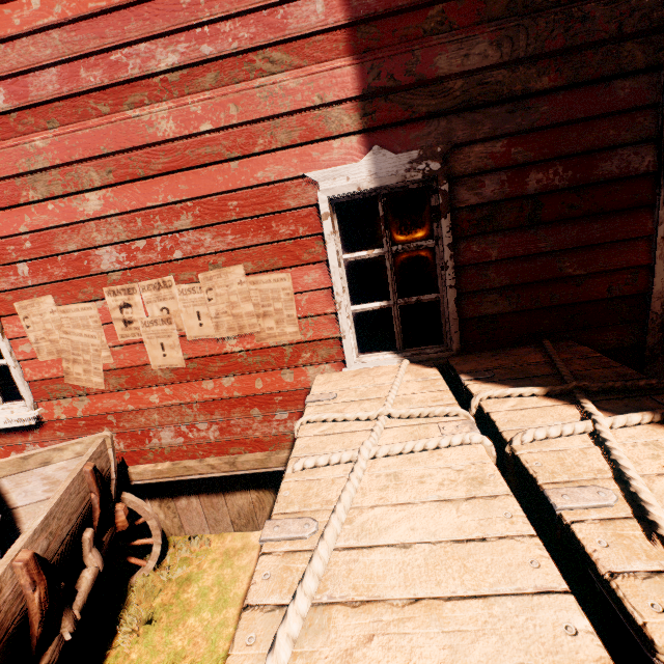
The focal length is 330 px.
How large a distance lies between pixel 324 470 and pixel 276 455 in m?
1.61

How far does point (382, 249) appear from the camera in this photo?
2.65 meters

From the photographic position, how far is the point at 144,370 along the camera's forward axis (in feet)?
10.0

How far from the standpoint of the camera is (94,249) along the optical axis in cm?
279

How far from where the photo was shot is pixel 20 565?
164 cm

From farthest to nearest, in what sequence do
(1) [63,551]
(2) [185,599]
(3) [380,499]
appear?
(2) [185,599] > (1) [63,551] > (3) [380,499]

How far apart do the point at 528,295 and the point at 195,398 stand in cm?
299

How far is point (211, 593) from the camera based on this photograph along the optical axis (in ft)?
9.84

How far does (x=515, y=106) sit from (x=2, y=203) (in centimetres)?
402

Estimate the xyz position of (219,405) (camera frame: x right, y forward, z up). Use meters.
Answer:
(-1.05, 3.09, -0.68)

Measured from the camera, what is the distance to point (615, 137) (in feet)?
7.46

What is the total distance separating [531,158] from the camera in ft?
7.69

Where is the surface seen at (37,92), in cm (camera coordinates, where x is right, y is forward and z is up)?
(-220, 248, 179)

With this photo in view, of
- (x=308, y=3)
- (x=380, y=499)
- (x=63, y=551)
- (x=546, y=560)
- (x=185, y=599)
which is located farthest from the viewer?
(x=185, y=599)

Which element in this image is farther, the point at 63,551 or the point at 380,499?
the point at 63,551

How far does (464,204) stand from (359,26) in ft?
4.54

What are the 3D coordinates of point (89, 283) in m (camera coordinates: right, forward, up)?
(-2.09, 2.87, 0.42)

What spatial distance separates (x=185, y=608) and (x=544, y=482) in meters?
3.21

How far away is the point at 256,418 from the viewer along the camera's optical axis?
310 centimetres

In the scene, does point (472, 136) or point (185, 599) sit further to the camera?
point (185, 599)

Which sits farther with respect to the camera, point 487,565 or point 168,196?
point 168,196

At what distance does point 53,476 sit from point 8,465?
32 centimetres

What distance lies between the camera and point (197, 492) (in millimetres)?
3518
